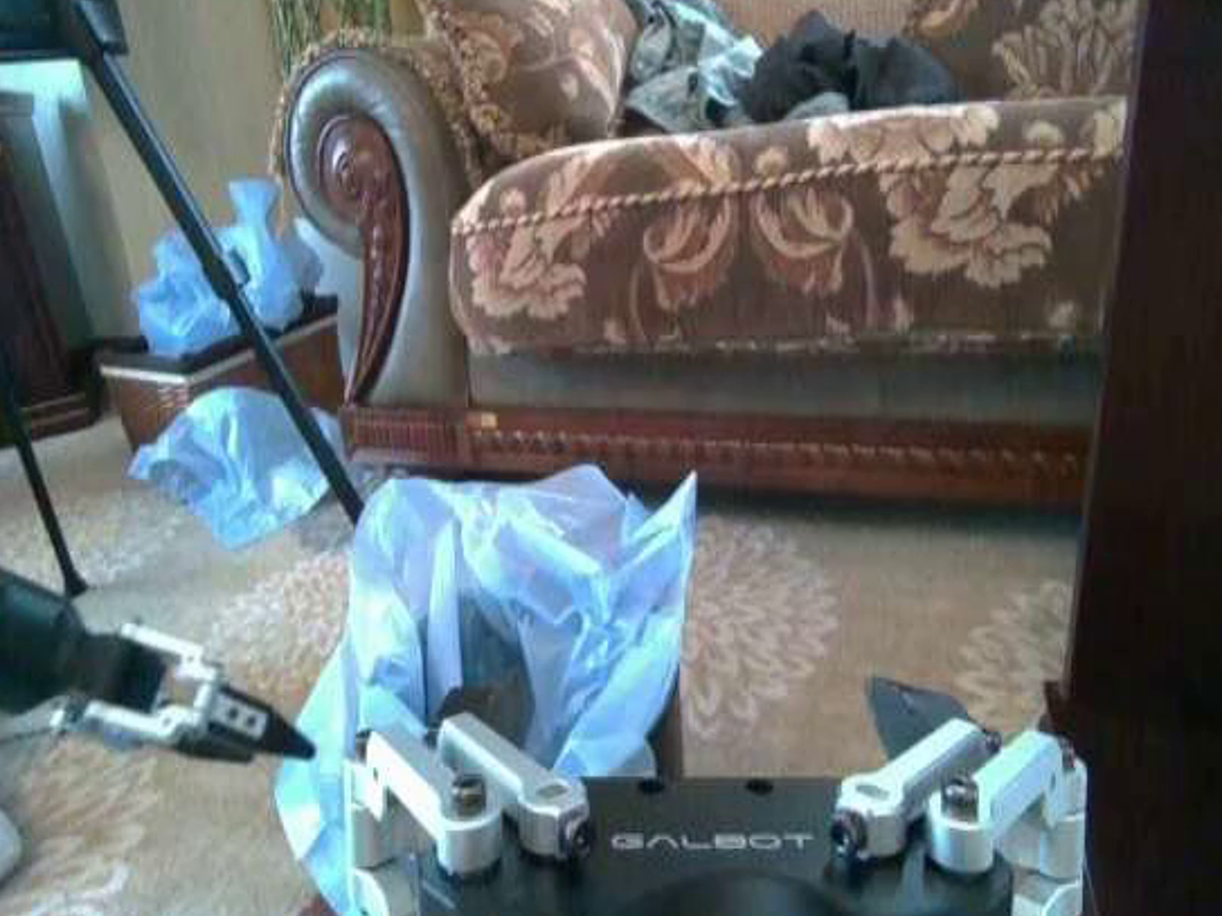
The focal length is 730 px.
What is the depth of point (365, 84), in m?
1.166
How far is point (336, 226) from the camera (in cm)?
123.6
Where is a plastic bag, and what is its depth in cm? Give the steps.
Pixel: (230, 455)
Edges: (182, 412), (282, 525)
Apparent size = √((282 - 182)² + (525 - 412)²) = 151 px
True size ≈ 29.9 cm
Depth = focal length · true size / apparent size = 730 · 29.9 / 151 = 144.5 cm
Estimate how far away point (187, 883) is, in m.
0.746
